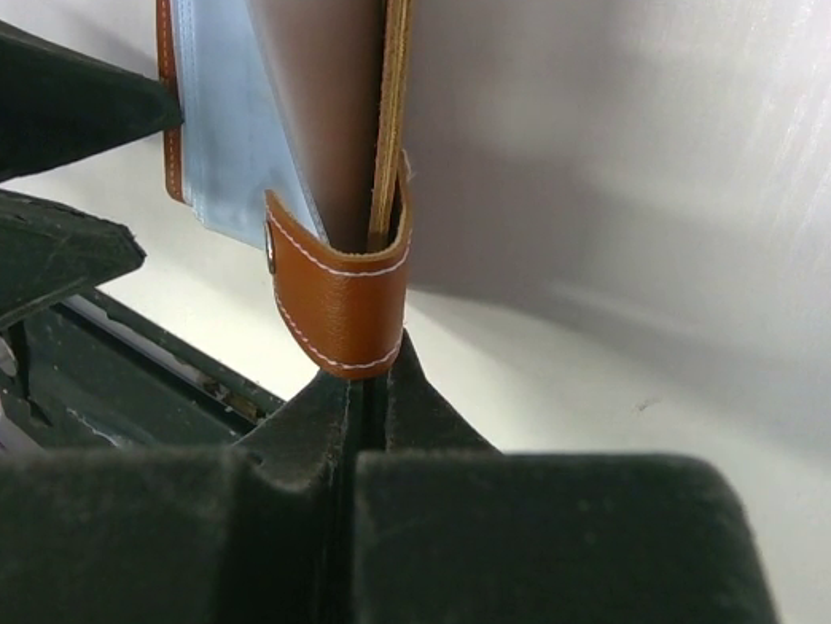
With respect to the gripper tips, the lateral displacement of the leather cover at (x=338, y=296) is 0.4 centimeters left.
